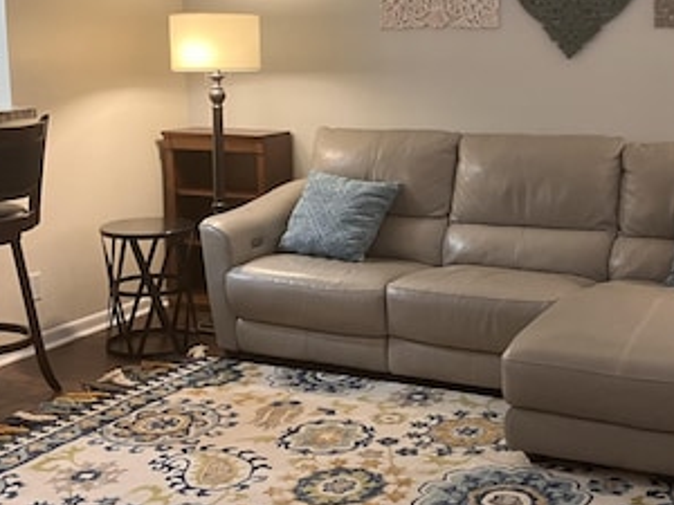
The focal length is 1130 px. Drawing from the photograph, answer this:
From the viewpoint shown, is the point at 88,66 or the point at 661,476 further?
the point at 88,66

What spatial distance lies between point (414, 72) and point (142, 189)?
1.51 m

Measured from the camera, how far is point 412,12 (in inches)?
209

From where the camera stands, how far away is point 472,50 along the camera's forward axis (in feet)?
17.1

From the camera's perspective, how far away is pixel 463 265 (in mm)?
4770

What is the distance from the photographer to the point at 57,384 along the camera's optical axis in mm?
4588

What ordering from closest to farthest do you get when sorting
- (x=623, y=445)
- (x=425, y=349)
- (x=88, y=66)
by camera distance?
(x=623, y=445)
(x=425, y=349)
(x=88, y=66)

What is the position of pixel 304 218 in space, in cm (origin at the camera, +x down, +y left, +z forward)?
(-15, 14, 498)

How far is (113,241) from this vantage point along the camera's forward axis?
5431 millimetres

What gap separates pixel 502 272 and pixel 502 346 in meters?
0.42

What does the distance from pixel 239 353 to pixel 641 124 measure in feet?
6.68

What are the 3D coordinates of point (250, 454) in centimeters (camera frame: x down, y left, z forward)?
(69, 29, 386)

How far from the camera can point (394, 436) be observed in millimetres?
4012

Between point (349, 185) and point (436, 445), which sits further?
point (349, 185)

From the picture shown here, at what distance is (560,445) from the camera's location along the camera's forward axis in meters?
3.63

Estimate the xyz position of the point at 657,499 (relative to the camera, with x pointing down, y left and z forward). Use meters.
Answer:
(0.75, -0.98, 3.43)

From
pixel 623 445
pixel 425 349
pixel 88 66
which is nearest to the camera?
pixel 623 445

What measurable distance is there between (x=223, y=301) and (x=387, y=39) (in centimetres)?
153

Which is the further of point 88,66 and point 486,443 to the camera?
point 88,66

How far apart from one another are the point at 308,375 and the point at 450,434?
34.7 inches

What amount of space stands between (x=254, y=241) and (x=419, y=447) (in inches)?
55.5

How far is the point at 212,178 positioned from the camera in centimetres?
582

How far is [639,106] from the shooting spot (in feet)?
16.1
